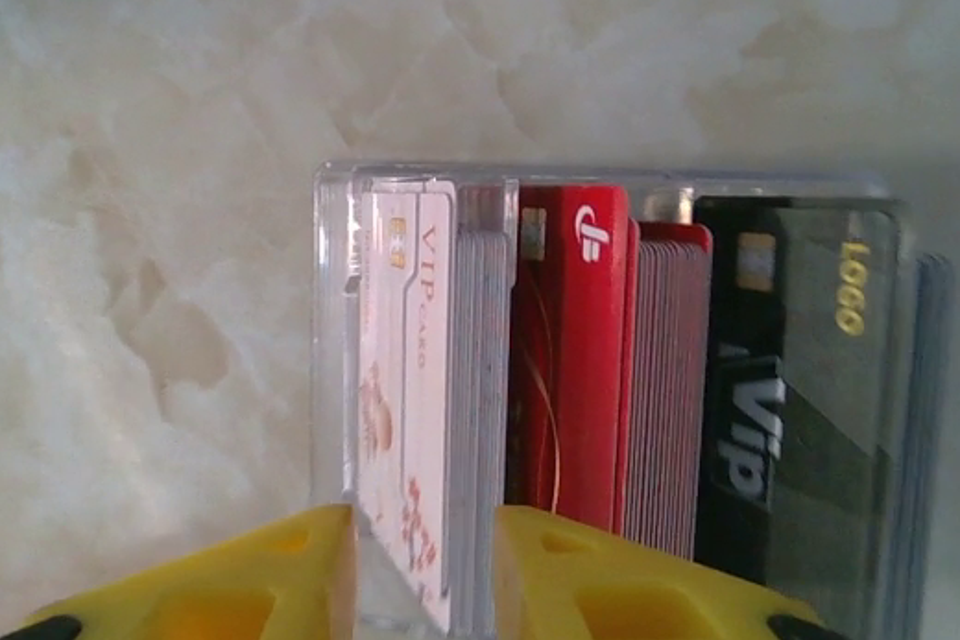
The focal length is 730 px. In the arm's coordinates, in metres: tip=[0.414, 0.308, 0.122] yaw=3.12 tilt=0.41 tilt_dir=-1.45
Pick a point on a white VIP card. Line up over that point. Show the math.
White VIP card: pixel (407, 224)
Going straight down, the gripper lands at: (440, 427)
Offset right in the picture ≈ -0.007 m
Offset up in the picture ≈ 0.042 m
Picture right, in the arm's axes = (cos(yaw), sin(yaw)) = (cos(3.12), sin(3.12)) = (-1.000, 0.022)
Picture up, in the arm's axes = (-sin(yaw), cos(yaw)) = (-0.022, -1.000)
Move = offset right × picture right + offset up × picture up = -0.007 × (-1.000, 0.022) + 0.042 × (-0.022, -1.000) = (0.006, -0.042) m
Goal = tip + move = (0.414, 0.308) + (0.006, -0.042) = (0.420, 0.266) m
Length of the move = √(0.006² + (-0.042)²) = 0.042 m
Lined up before the move (within 0.02 m)? 0.042 ≥ 0.02, so no
